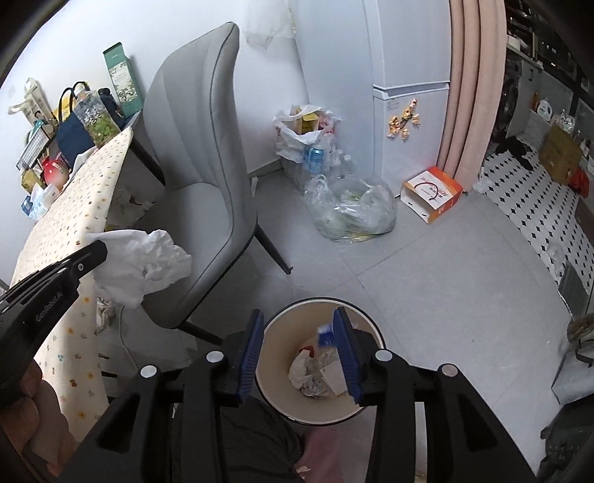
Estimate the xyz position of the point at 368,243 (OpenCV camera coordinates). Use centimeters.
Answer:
(31.0, -4.9, 94.9)

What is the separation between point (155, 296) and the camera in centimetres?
49.3

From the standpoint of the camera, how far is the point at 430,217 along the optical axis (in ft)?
2.970

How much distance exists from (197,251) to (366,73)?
30.10 inches

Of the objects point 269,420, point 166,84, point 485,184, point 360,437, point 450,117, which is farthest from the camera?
point 485,184

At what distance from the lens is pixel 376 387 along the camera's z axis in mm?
65

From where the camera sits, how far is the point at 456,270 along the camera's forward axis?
2.610 ft

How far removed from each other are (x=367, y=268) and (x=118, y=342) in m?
1.378

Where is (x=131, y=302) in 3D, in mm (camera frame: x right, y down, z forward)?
(-155, 45, 170)

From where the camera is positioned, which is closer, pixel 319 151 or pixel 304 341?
pixel 304 341

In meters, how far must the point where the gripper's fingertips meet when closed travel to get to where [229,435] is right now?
0.221

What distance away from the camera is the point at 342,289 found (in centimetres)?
87.0

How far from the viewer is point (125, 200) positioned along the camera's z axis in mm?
937

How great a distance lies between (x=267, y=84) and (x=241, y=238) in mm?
845

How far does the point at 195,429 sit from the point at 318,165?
934 millimetres

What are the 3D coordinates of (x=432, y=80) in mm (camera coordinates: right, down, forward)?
(528, -676, 569)

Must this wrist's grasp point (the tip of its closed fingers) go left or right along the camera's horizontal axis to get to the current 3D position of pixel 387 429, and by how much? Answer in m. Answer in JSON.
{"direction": "right", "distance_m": 0.023}

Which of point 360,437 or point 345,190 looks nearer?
point 360,437

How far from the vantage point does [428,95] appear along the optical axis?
620 millimetres

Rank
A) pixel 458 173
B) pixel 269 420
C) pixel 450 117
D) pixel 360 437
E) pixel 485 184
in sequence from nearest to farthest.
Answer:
1. pixel 269 420
2. pixel 360 437
3. pixel 450 117
4. pixel 458 173
5. pixel 485 184

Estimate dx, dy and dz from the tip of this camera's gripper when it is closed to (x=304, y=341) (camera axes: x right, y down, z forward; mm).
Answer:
(21, 206, 483)

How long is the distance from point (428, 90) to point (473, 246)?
71.0 centimetres

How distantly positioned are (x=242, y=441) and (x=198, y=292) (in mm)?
356

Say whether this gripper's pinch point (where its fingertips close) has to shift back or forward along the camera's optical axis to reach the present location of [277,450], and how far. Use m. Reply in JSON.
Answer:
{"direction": "forward", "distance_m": 0.102}

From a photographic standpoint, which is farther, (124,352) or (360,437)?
(124,352)

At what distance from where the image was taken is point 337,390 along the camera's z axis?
51.7 centimetres

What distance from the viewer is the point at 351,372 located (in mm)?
78
